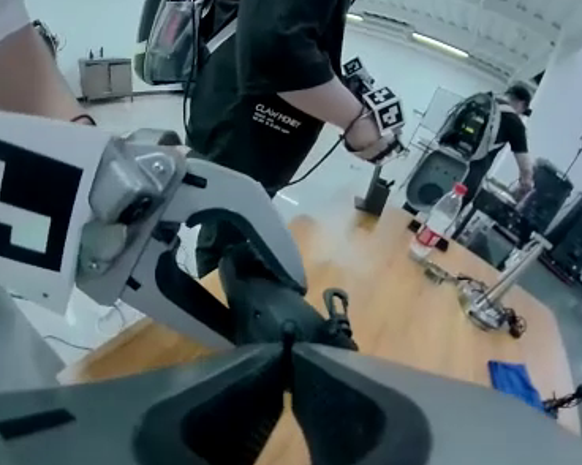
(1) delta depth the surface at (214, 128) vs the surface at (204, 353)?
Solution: about 23.8 centimeters
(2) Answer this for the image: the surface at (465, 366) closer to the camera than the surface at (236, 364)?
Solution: nope
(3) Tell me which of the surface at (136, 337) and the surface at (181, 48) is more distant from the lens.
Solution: the surface at (181, 48)
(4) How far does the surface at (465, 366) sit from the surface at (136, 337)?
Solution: about 59.7 centimeters
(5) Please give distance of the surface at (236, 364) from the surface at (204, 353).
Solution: about 26.9 centimeters
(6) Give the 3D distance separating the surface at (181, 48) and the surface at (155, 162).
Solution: about 58.5 centimeters
